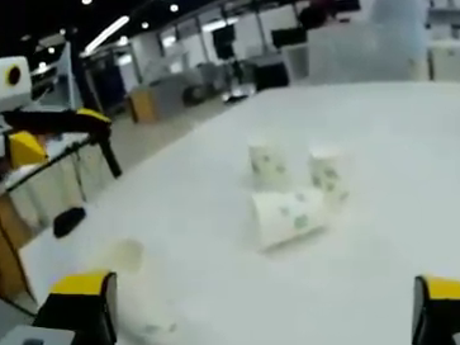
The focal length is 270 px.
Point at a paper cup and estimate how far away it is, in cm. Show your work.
Location: (287, 217)
Opposite edges: (287, 193), (294, 237)
Apparent size = sqrt((294 - 287)**2 + (237 - 193)**2) = 45 px
Physical size ~ 5.3 cm
Depth = focal length * physical size / apparent size = 270 * 5.3 / 45 = 31.8 cm
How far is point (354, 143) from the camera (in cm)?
53.2
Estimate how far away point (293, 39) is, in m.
4.62
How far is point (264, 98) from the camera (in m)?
1.12
